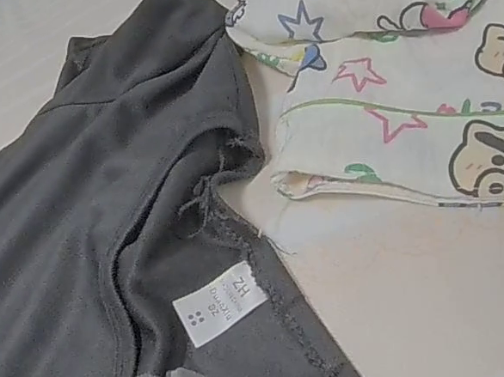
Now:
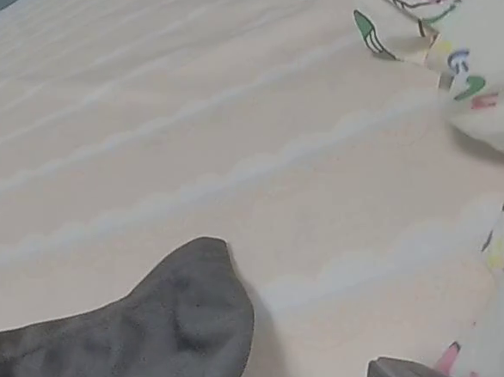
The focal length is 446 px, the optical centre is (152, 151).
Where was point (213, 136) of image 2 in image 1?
out of view
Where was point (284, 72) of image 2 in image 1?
out of view
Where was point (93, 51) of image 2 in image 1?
out of view
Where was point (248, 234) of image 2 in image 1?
out of view
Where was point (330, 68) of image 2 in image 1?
out of view
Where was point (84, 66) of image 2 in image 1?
out of view
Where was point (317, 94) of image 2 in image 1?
out of view
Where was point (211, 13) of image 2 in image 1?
out of view
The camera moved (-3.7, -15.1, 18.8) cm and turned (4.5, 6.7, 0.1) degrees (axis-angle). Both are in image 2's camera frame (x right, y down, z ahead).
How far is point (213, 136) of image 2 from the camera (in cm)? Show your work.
In image 1: out of view, so can't triangulate
Depth ≈ 25.8 cm
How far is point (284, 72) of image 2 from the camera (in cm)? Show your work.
In image 1: out of view, so can't triangulate
Depth ≈ 26.9 cm
